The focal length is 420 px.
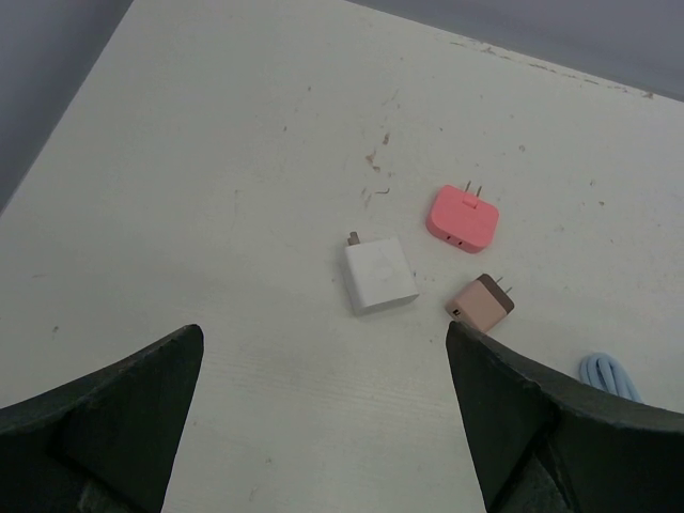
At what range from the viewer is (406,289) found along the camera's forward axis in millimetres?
349

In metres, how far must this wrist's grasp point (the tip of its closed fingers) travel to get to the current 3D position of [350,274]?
0.203

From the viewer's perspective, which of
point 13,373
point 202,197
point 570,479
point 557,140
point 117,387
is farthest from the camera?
point 557,140

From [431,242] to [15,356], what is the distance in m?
0.354

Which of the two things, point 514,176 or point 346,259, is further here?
point 514,176

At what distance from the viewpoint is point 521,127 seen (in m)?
0.489

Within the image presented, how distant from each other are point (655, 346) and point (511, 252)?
0.168m

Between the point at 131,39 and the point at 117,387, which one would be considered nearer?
the point at 117,387

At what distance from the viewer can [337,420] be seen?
1.075 feet

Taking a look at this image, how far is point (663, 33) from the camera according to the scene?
1.732 ft

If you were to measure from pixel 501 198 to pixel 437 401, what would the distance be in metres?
0.226

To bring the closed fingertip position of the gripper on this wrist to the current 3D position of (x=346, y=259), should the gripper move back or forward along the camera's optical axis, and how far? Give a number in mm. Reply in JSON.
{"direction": "forward", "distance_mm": 203}

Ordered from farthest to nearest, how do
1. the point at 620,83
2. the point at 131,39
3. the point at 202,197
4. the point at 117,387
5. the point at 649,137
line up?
1. the point at 620,83
2. the point at 649,137
3. the point at 131,39
4. the point at 202,197
5. the point at 117,387

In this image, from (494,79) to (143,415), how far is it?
54.1 cm

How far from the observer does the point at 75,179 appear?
0.367m

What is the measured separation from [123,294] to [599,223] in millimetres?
477

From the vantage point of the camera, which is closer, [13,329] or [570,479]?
[570,479]

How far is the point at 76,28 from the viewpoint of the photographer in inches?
17.21

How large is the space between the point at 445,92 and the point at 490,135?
2.92 inches

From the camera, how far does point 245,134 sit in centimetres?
41.7

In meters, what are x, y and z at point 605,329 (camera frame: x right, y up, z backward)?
(0.251, -0.068, -0.403)

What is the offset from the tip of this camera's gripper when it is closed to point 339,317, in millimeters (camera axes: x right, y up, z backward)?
(0, -26, -212)

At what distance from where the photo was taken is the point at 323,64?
472mm

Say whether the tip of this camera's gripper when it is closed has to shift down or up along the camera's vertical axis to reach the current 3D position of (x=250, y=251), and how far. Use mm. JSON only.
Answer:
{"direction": "up", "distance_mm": 32}

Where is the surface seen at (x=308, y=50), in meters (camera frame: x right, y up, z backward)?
(-0.047, 0.241, -0.477)

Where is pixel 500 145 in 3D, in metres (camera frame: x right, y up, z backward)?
(0.173, 0.130, -0.472)

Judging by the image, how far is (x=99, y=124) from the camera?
39.3 cm
